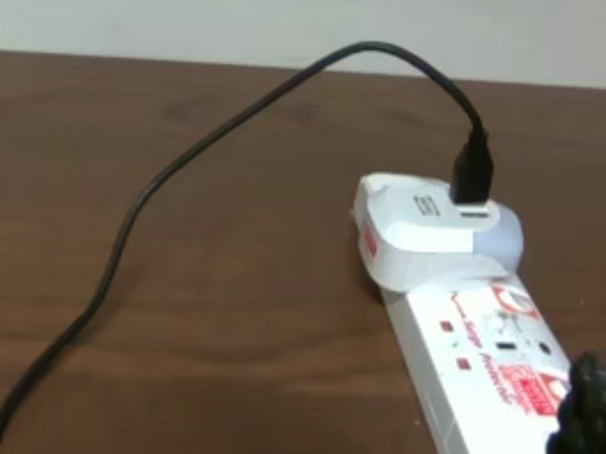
What is the depth value of the point at [191, 33]? Answer in meters.

0.595 m

I want to know how far the point at [347, 303] is from the camera. Answer in meters.

0.383 m

Between the point at [276, 251] and the point at [267, 379], which is at greater depth?

The point at [276, 251]

How long would a straight line from the point at [368, 28] to the point at [487, 294] be? Answer in meters.

0.326 m

Now find how far the point at [276, 251] is from the point at [267, 379]. Answer in meters.

0.092 m

Is the point at [487, 294] nearer the camera than the point at [97, 1], or is it the reverse?

The point at [487, 294]

Tell me how far into the scene the point at [368, 28] sits, measured from the camera. Answer in meters.

0.617 m

